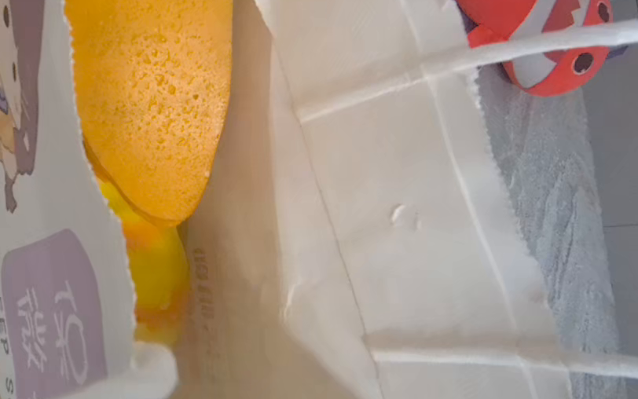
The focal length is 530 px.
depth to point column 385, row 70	197 millimetres
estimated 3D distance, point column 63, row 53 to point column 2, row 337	109 millimetres
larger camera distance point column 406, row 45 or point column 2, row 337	Point column 406, row 45
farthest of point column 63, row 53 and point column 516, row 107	Point column 516, row 107
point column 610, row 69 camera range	952 millimetres
